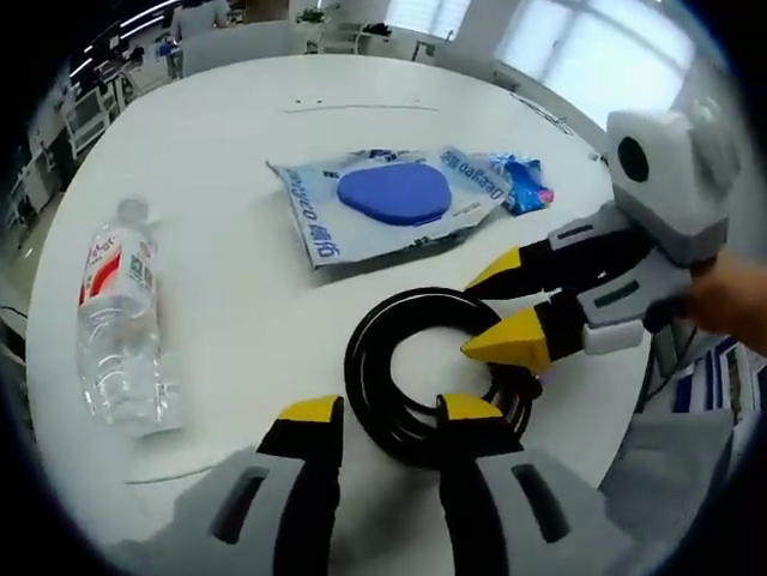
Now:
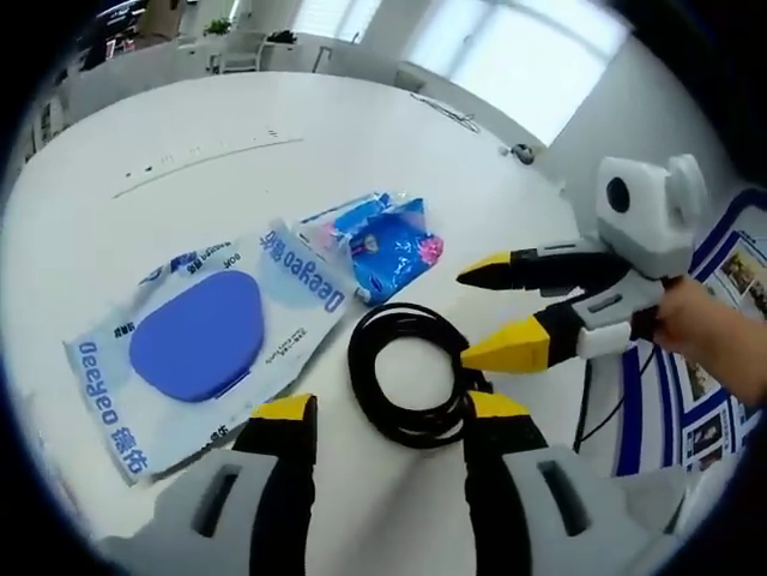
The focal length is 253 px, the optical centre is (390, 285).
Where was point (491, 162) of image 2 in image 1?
[583, 163]
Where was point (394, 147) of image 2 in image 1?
[509, 130]
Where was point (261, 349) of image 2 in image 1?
[450, 208]
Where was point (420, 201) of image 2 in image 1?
[537, 162]
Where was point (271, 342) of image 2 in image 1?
[456, 205]
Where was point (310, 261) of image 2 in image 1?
[480, 169]
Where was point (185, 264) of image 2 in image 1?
[381, 155]
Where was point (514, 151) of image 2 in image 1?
[603, 158]
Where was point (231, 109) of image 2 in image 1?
[372, 79]
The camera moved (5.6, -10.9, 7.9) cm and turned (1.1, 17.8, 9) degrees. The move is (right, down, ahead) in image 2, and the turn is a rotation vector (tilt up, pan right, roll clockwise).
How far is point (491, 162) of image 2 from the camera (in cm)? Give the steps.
In image 1: (583, 163)
Lens distortion: too large to triangulate
Estimated depth ~ 74.1 cm
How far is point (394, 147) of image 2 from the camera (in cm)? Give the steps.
In image 1: (509, 130)
Lens distortion: too large to triangulate
Estimated depth ~ 44.0 cm
